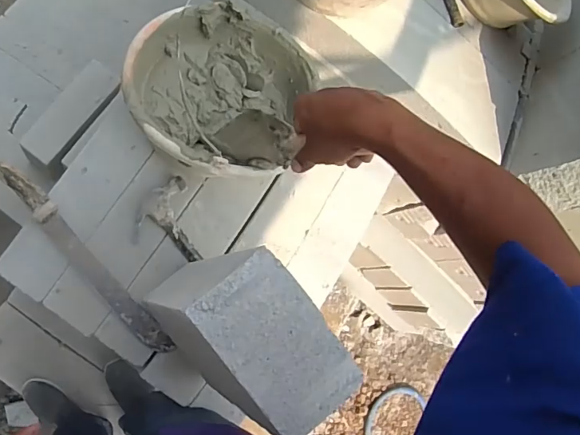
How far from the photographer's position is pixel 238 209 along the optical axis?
85.0 centimetres

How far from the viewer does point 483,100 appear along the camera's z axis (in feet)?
2.79

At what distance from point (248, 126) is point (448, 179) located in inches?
12.69

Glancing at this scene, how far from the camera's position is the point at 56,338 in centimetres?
120.5

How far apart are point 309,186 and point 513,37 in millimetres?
571

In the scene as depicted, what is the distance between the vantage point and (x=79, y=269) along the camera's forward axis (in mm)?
732

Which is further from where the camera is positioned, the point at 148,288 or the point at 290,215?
the point at 290,215

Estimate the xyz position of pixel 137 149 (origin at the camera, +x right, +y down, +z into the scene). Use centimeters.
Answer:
(-25.2, -11.5, 78.7)

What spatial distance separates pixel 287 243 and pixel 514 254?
23.06 inches

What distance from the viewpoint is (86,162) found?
75.2cm

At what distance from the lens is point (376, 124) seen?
41.1cm

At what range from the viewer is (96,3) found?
1.41 meters

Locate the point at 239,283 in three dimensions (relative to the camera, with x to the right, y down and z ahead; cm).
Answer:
(-4.4, 5.8, 43.1)

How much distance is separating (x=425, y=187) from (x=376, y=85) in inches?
19.00

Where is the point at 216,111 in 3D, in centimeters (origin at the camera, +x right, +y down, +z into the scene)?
(-10.9, -16.2, 73.7)

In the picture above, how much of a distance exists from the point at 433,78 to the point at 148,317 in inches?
24.86

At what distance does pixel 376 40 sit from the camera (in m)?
0.78

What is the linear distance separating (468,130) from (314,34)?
316 millimetres

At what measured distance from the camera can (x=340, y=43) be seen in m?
0.79
